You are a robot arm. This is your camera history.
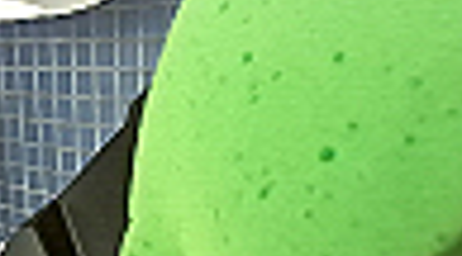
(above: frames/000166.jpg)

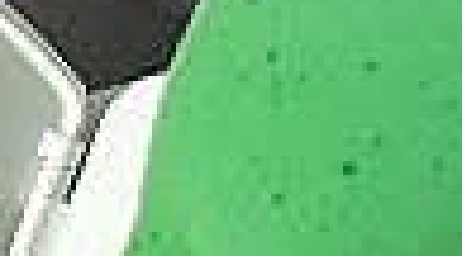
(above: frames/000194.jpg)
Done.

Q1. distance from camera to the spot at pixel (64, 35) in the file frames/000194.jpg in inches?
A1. ~22.7 inches.

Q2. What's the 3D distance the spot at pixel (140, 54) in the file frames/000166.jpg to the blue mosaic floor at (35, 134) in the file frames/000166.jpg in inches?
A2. ~12.5 inches.

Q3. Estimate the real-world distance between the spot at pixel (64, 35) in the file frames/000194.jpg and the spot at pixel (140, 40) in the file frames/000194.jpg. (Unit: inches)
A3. ~4.4 inches.

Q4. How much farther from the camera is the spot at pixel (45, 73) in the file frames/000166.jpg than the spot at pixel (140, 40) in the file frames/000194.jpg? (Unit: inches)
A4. 5.9 inches.

